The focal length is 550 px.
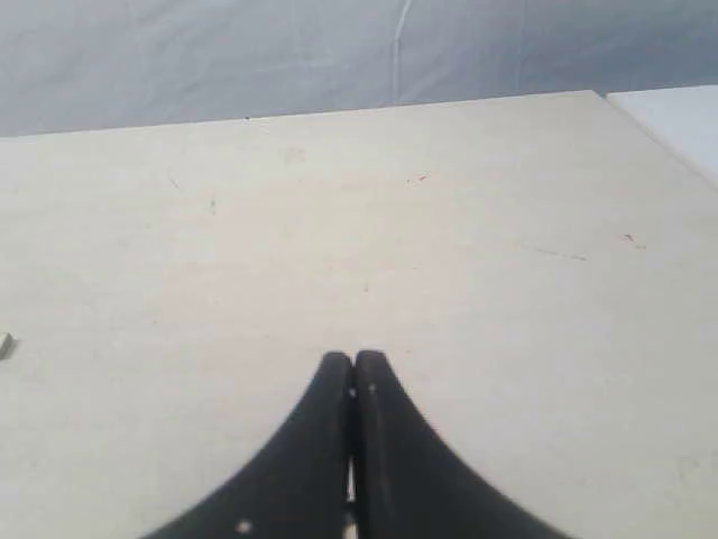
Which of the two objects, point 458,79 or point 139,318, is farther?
point 458,79

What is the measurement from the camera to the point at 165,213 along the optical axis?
0.478m

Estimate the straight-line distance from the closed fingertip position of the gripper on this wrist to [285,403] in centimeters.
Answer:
20.5

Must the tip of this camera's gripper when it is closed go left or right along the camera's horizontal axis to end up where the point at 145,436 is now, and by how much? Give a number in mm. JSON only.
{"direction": "left", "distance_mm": 114}

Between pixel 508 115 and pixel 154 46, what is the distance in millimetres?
435

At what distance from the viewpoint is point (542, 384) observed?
315mm

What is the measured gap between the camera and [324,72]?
0.715 m

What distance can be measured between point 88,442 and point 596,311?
1.022 ft

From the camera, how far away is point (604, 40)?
71.5 cm

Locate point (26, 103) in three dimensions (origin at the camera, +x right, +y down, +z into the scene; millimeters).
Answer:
(-427, -184, 720)

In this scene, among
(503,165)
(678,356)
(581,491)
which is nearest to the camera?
(581,491)

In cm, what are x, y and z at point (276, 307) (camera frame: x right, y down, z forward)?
(-5.5, 4.1, 37.8)

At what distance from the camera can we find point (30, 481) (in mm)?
283

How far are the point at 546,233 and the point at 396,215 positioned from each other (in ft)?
0.391

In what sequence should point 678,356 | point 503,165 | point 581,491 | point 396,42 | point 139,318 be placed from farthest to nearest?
point 396,42 > point 503,165 > point 139,318 > point 678,356 > point 581,491

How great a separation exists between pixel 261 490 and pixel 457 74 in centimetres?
72.2

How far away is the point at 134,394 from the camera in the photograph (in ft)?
1.064

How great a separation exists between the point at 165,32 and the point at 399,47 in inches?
11.32

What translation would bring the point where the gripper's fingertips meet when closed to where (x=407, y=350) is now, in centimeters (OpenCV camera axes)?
(3.1, 3.2, 22.0)

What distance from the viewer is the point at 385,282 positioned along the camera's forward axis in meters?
0.392

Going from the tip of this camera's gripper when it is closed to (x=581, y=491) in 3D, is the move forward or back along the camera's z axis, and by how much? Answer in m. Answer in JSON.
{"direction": "forward", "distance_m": 0.145}

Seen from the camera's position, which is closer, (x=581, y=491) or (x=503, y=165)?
(x=581, y=491)

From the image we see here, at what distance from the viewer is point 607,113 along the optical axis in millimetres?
598

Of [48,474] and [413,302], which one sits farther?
[413,302]

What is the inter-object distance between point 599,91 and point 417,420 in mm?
779

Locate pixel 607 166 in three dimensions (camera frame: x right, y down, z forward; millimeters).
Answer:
(228, -73, 508)

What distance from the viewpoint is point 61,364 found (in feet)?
1.136
